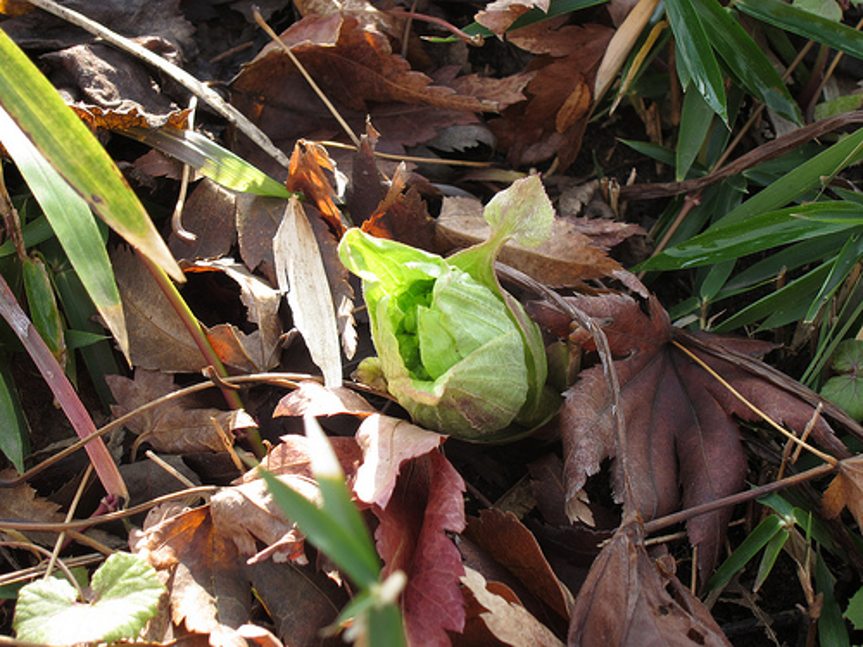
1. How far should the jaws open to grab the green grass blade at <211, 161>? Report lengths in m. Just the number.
0.008
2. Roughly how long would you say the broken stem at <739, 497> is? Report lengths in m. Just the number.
0.040
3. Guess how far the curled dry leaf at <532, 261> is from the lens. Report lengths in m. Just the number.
0.240
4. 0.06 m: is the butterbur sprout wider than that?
No
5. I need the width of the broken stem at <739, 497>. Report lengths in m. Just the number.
0.002
